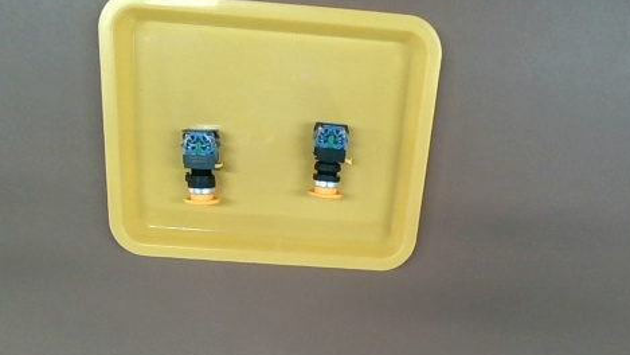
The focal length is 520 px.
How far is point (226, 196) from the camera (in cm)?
58.1
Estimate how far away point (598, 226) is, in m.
0.60
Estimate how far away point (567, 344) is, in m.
0.65
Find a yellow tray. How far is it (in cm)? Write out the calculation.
Pixel: (258, 70)
Edge pixels: (104, 120), (428, 146)
Span in pixels = sqrt((428 - 104)^2 + (146 - 120)^2) = 325 px
Actual span: about 33.4 cm
Depth = focal length * actual span / span in pixels = 520 * 33.4 / 325 = 53.4 cm
